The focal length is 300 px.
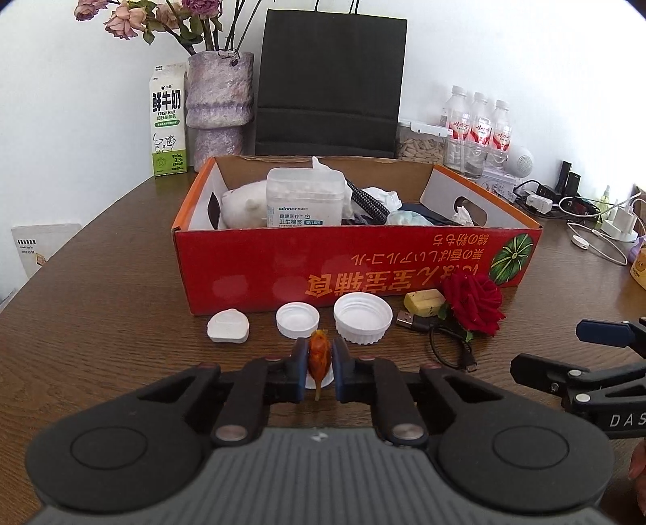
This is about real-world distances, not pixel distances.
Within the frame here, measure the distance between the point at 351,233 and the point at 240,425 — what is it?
0.500 ft

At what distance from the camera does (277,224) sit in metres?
0.250

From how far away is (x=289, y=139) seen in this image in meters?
0.509

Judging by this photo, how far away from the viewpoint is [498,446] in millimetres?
47

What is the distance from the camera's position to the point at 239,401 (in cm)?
7.0

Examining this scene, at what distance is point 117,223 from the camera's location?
1.131 feet

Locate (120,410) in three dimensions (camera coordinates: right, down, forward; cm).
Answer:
(-5.0, 3.5, 5.7)

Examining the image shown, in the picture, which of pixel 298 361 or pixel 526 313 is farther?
pixel 526 313

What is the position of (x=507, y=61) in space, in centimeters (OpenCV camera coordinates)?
(45.4, -50.9, 49.2)

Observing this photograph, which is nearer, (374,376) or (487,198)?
(374,376)

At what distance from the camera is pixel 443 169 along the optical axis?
1.329 feet

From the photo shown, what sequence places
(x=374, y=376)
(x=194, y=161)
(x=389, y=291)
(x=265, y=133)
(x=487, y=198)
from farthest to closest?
(x=194, y=161) → (x=265, y=133) → (x=487, y=198) → (x=389, y=291) → (x=374, y=376)

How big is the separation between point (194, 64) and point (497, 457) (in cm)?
61.0

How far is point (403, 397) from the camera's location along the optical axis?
7.4 centimetres

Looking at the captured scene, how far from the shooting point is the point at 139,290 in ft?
0.765

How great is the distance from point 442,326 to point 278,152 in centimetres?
43.4

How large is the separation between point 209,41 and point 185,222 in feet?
1.419

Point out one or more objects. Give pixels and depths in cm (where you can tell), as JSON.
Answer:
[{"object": "small orange dried bud", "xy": [319, 355], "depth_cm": 12.7}, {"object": "milk carton", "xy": [168, 120], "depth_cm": 48.2}, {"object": "red cardboard box", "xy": [355, 266], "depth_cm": 21.3}, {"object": "black paper bag", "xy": [329, 81], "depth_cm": 45.6}, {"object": "white shaped lid", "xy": [227, 325], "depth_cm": 19.3}, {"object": "black USB cable", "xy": [421, 324]}]
